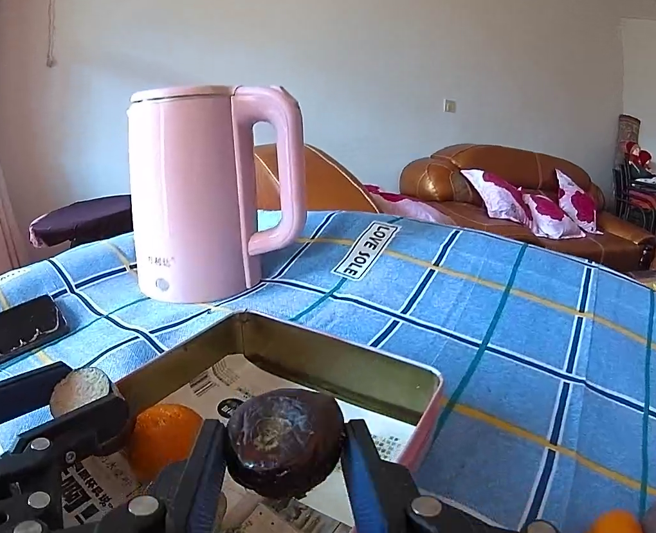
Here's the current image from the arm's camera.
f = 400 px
[request] nearer the camera? the spot at pixel (265, 44) or the dark brown wrinkly fruit located at (285, 442)
Tell me briefly.
[reply] The nearer one is the dark brown wrinkly fruit located at (285, 442).
[request] Can you measure the dark brown wrinkly fruit located at (285, 442) to the spot at pixel (302, 92) (centimetres)? Tell me briefly.
[reply] I get 239 cm.
[request] distance camera the spot at pixel (91, 12)
Measure in centimetres. Tell me briefly.
[reply] The camera is 160 cm from the spot at pixel (91, 12).
[request] Between the spot at pixel (19, 135) and the spot at pixel (370, 11), which is nearer the lens? Tell me briefly.
[reply] The spot at pixel (19, 135) is closest.
